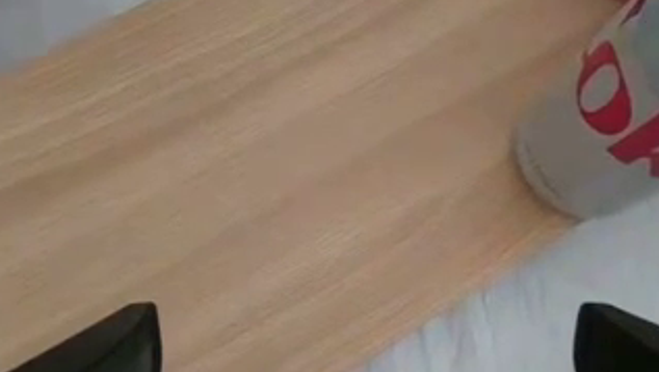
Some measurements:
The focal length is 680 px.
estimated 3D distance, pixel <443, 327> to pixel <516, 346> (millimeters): 38
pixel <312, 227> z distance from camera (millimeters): 294
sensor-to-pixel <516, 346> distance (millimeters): 337
